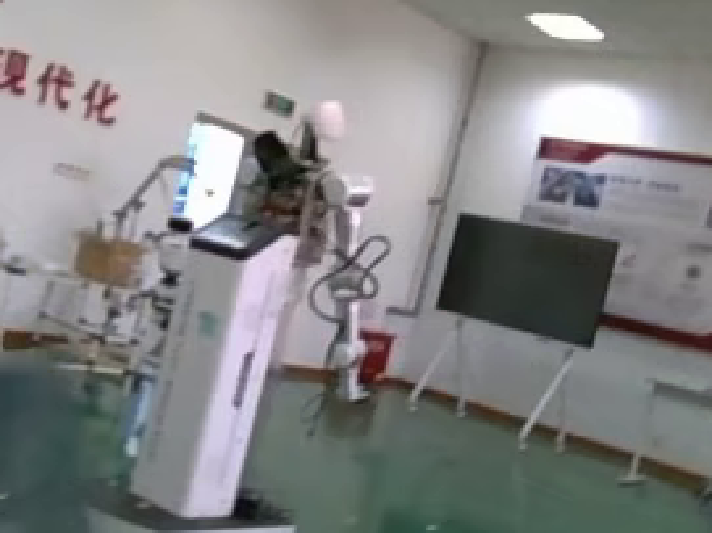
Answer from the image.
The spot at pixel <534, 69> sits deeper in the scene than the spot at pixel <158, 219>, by 1.97 m.
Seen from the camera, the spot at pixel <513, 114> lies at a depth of 8.82 m.
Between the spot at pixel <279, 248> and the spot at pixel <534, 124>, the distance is 5.94 m.
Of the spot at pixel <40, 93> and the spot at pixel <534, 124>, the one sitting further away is the spot at pixel <534, 124>.
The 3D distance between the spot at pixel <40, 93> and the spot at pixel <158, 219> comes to 1.09 m.
